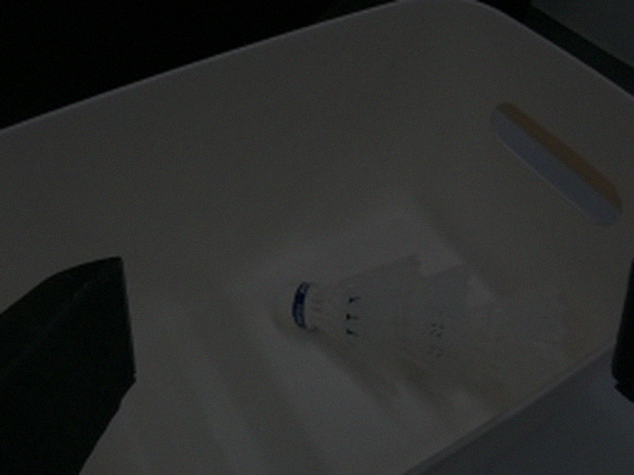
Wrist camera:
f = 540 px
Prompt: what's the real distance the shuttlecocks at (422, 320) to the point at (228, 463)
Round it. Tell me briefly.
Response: 12 centimetres or so.

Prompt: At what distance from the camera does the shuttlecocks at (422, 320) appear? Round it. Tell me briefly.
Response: Roughly 27 centimetres.

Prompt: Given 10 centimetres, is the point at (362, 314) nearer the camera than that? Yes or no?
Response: no

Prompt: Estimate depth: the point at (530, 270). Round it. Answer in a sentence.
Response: The camera is 30 centimetres from the point at (530, 270).

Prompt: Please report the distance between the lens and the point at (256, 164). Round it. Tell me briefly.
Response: 28 centimetres or so.

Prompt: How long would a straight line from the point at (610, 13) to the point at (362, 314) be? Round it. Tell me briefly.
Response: approx 142 centimetres

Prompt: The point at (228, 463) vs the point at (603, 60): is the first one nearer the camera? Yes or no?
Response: yes

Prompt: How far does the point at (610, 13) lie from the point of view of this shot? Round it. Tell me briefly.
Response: 134 centimetres or so.

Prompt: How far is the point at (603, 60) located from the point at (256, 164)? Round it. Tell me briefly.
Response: approx 143 centimetres

